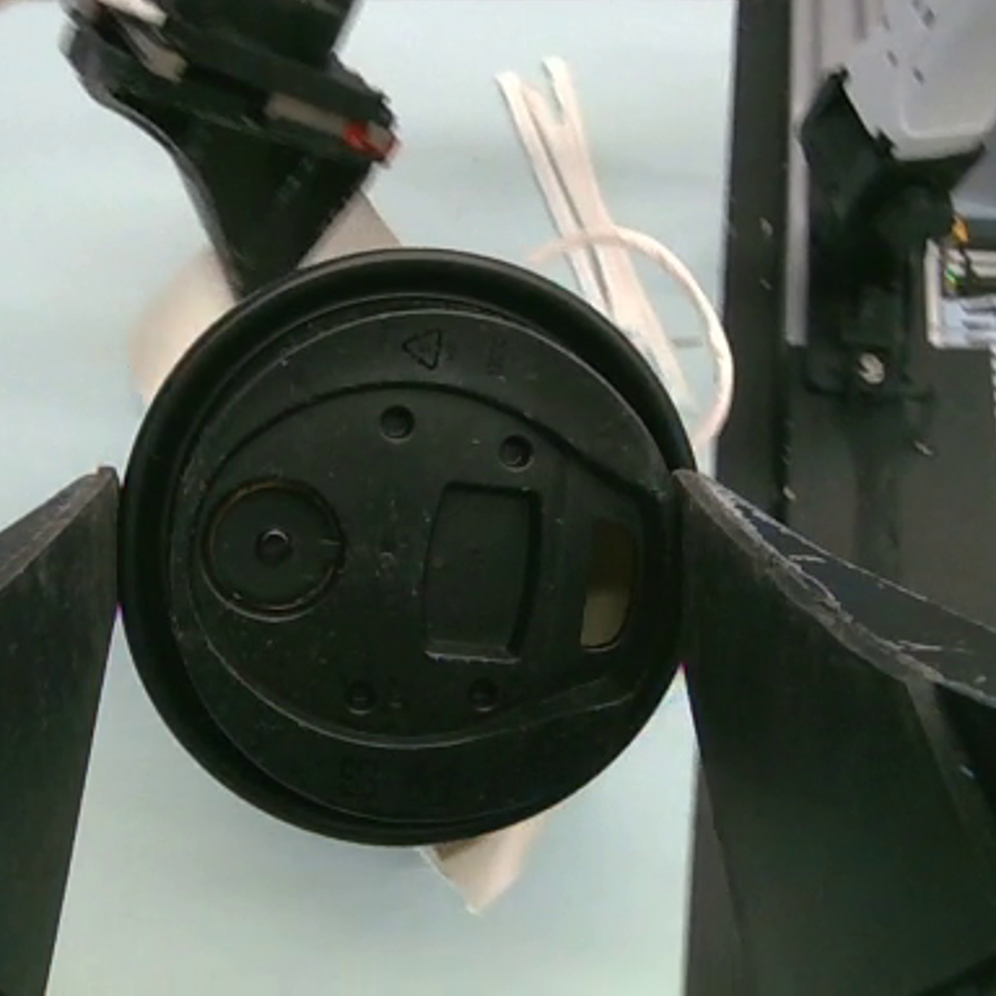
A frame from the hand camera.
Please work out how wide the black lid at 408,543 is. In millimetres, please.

Looks like 78 mm.

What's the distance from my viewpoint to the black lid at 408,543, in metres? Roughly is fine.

The camera is 0.14 m from the black lid at 408,543.

